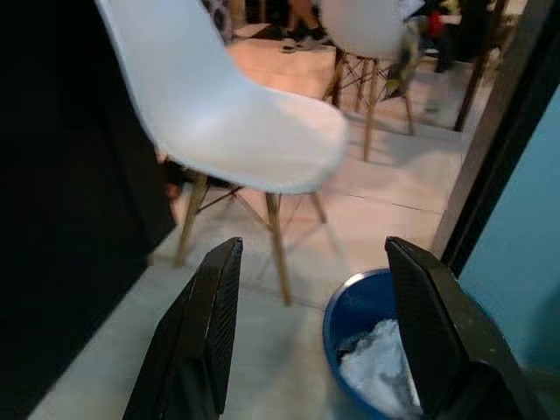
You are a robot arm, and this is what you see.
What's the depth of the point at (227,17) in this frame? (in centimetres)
The point at (227,17) sits about 99.6 centimetres away.
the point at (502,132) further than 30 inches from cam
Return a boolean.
false
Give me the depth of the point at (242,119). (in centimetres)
Maybe 89.0 centimetres.
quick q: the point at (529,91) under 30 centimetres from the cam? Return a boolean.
false
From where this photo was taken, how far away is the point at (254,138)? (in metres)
The camera is 0.833 metres from the point at (254,138).
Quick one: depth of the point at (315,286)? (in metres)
It's roughly 0.997 metres from the lens.
